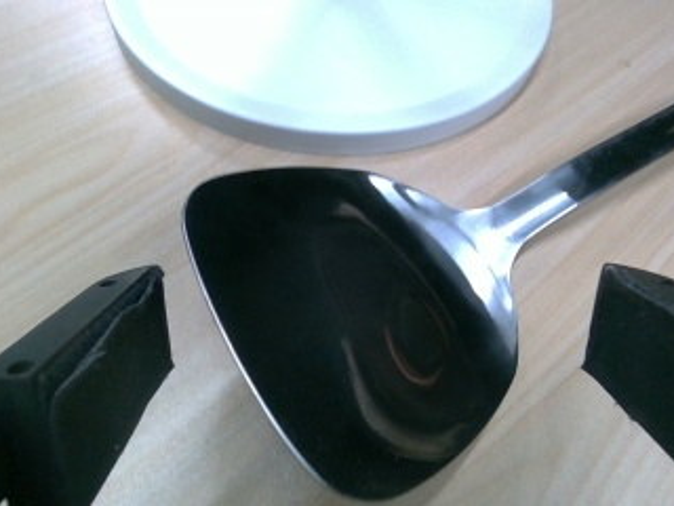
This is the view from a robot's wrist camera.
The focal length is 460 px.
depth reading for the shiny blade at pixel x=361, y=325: 0.14 m
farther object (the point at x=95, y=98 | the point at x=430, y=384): the point at x=95, y=98
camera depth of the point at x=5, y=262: 0.15 m
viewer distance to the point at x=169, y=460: 0.13 m
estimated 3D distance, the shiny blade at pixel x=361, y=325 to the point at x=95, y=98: 0.14 m
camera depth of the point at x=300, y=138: 0.18 m
